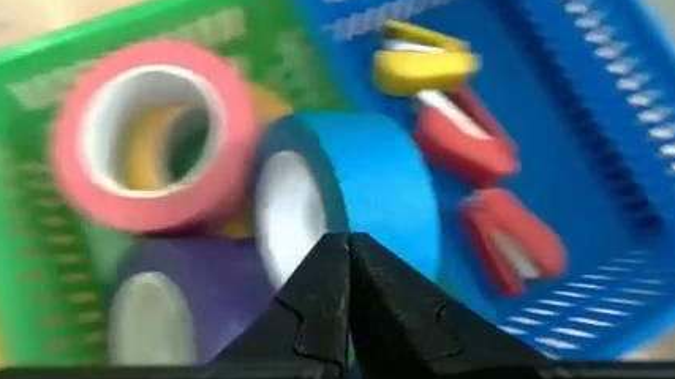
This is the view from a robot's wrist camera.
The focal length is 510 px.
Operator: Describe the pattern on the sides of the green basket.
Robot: Rows of small slots
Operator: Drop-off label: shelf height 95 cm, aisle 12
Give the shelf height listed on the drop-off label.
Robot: The shelf height is 95 cm.
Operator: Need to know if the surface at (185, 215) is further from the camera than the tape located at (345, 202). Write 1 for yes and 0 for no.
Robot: 1
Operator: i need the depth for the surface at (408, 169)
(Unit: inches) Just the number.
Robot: 4.8
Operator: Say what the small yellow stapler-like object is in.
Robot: It is in a blue plastic basket.
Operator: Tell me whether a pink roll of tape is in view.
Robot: Yes, it is.
